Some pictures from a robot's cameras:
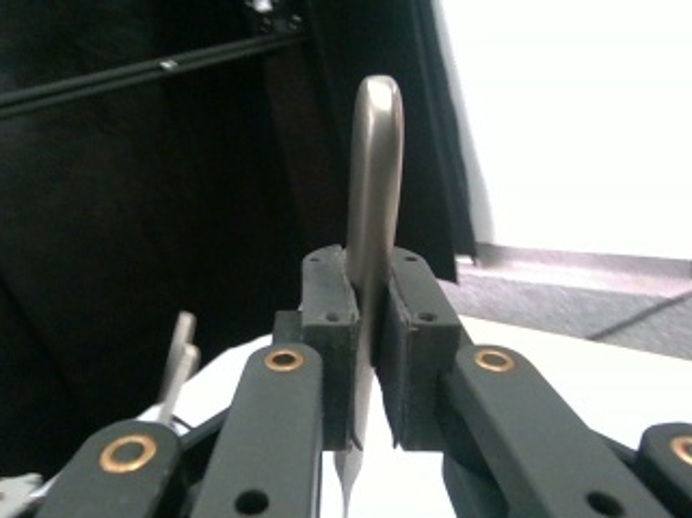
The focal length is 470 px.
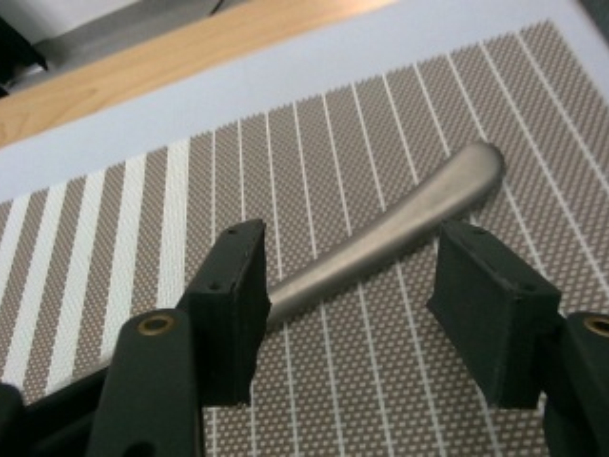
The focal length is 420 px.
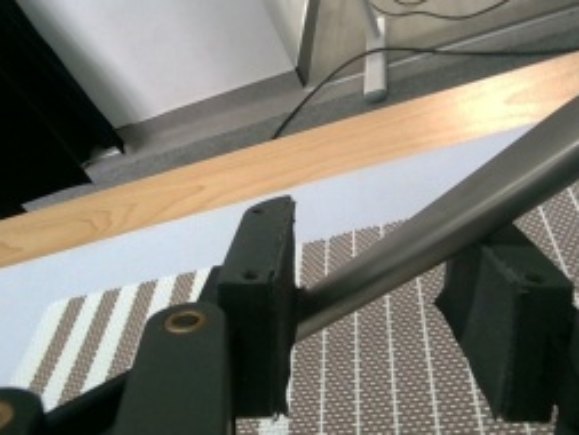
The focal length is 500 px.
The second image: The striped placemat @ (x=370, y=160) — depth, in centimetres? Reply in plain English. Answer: That's 15.3 cm.
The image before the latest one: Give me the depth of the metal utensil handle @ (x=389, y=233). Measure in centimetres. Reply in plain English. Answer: Its depth is about 13.0 cm.
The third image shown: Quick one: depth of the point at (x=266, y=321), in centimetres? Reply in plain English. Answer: Around 7.9 cm.
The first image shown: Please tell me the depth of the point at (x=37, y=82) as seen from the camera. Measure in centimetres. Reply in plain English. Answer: Somewhere near 101.8 cm.
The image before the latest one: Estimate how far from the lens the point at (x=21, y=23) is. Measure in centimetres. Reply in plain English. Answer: Close to 158.5 cm.
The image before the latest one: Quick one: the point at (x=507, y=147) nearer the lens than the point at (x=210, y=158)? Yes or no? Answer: Yes.
